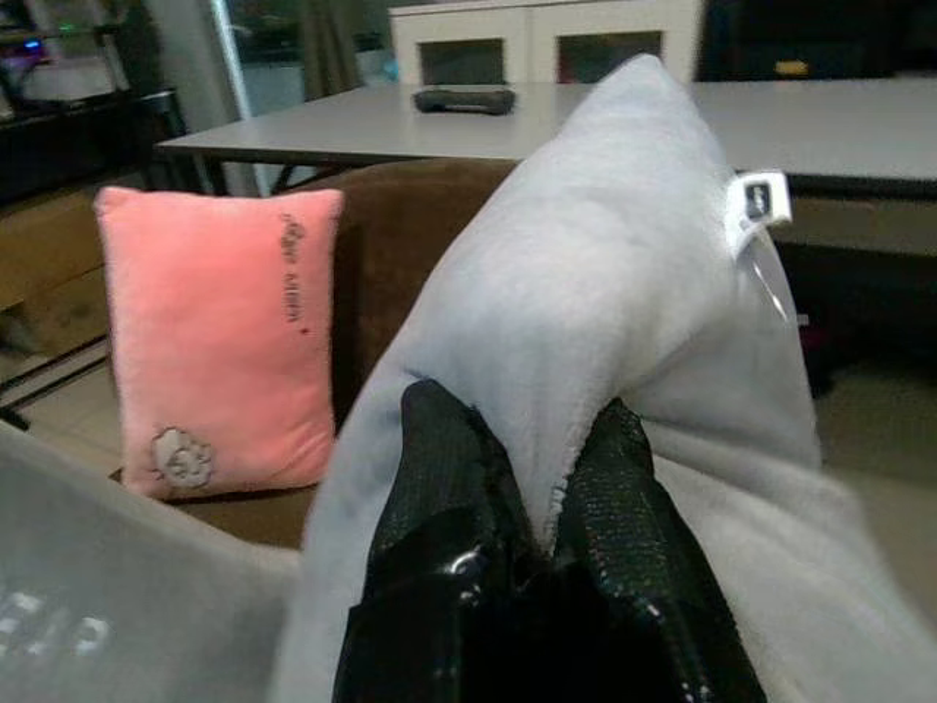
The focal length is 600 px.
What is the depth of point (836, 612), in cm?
9.8
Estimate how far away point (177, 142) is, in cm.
108.9
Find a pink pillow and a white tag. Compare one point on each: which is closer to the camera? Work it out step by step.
Pink pillow: pixel (220, 281), depth ≈ 66.4 cm
White tag: pixel (759, 196), depth ≈ 14.1 cm
Compare the depths: 14.1 < 66.4
Answer: white tag
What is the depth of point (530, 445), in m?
0.067
